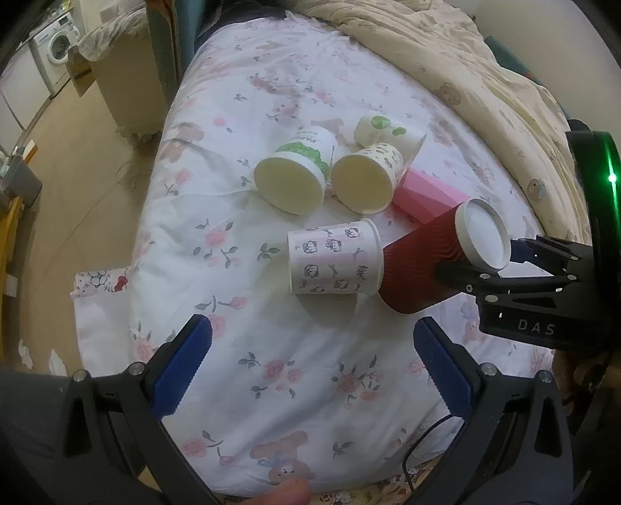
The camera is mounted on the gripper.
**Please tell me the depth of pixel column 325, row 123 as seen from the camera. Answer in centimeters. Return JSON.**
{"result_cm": 31.3}

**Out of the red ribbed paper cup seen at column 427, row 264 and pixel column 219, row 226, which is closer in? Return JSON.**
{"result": "red ribbed paper cup seen at column 427, row 264"}

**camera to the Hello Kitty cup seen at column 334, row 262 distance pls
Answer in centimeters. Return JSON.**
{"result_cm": 18.2}

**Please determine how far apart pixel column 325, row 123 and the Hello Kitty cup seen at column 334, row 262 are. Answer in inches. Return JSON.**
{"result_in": 9.2}

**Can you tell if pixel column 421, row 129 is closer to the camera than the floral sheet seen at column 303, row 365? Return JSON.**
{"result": false}

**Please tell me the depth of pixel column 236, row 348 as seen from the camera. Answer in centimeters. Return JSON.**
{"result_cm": 18.2}

